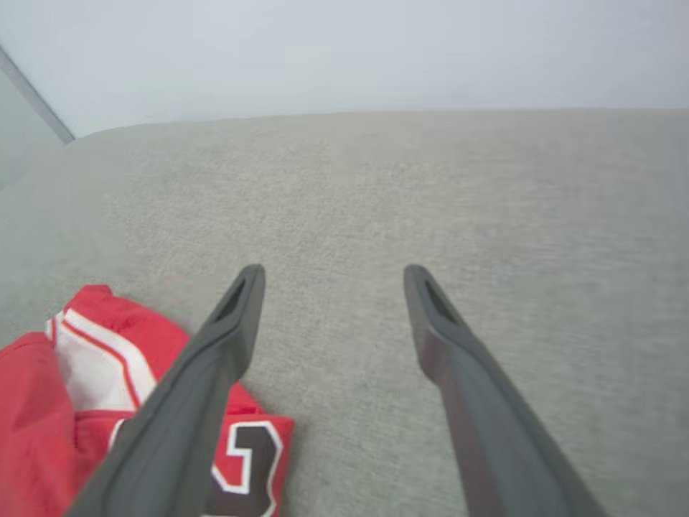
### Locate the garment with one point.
(15, 424)

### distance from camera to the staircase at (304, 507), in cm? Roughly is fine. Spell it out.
staircase not found

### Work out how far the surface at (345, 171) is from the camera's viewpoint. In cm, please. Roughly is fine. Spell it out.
thirty-one centimetres

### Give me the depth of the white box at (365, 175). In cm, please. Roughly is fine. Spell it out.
white box not visible

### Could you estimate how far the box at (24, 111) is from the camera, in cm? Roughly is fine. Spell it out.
no box in view

